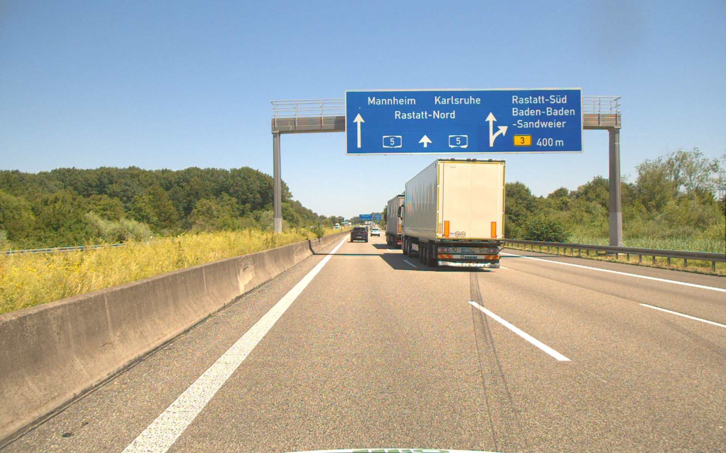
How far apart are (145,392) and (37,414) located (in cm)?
104

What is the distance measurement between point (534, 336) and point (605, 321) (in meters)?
2.39

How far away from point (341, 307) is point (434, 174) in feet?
41.2

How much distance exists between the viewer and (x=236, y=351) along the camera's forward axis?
756 cm

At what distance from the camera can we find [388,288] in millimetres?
15534

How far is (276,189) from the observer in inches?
1374

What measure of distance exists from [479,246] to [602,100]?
1712 centimetres

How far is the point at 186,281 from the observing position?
948 centimetres

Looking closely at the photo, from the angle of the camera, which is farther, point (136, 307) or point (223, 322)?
point (223, 322)

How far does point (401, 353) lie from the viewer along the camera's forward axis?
7.48 meters

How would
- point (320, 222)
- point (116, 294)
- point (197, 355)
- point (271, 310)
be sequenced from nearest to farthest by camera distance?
point (116, 294)
point (197, 355)
point (271, 310)
point (320, 222)

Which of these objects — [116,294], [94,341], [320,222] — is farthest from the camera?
[320,222]

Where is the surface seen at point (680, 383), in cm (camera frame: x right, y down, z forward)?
(318, 156, 622)

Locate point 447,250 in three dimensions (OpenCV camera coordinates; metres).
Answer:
(2.81, 0.93, 21.80)

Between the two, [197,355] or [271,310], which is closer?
[197,355]

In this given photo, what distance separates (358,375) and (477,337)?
2.80m

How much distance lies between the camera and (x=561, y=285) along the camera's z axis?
1722cm

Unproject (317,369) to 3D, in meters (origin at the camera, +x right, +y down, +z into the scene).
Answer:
(-0.56, 1.53, 6.67)

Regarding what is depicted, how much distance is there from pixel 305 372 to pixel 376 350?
4.91 feet

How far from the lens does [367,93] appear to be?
114 ft

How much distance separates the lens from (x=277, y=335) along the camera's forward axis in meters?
8.72

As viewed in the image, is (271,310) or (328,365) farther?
(271,310)

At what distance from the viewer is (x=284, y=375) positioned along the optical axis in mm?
6402
